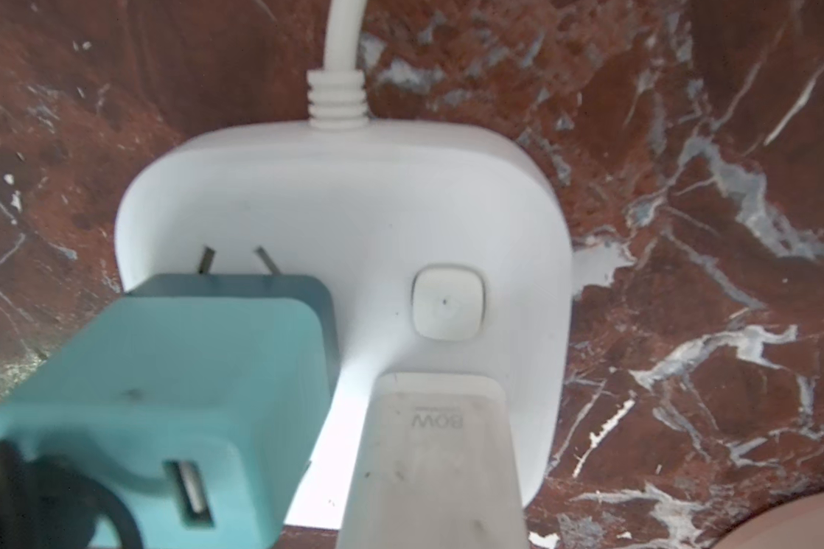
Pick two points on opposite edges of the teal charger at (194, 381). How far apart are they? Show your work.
Real size ≈ 4.5 cm
Opposite edges: (119, 496), (263, 276)
Size in pixels = √((263 − 119)² + (496 − 276)²) = 263 px
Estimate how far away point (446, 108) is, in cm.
11.5
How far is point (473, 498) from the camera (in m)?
0.08
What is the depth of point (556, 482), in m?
0.17
